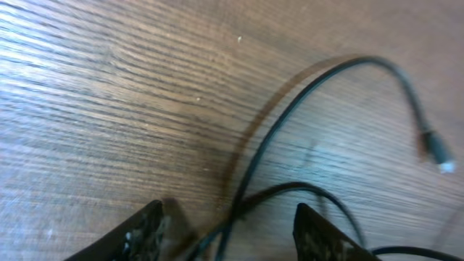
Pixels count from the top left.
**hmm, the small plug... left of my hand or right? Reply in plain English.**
Hmm, right.

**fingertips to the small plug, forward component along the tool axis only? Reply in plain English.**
6.5 cm ahead.

